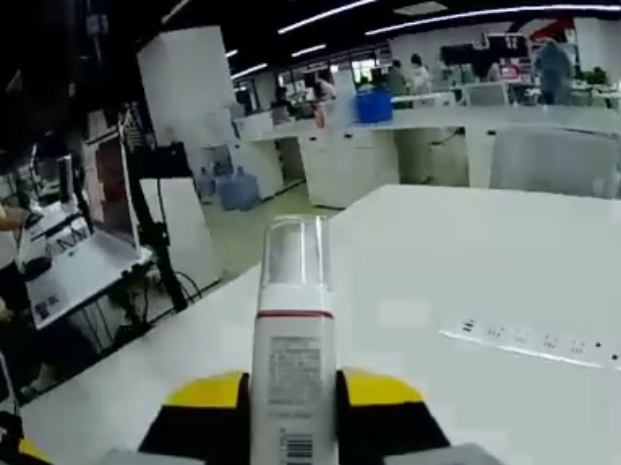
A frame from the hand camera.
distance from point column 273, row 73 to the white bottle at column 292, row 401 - 565.9 cm
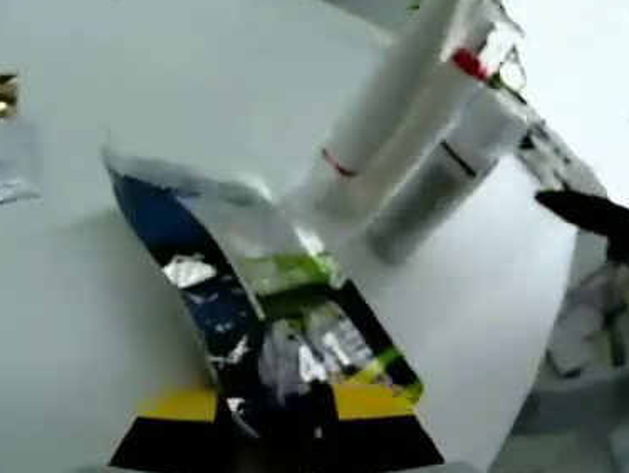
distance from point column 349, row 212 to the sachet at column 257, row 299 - 11.8 cm
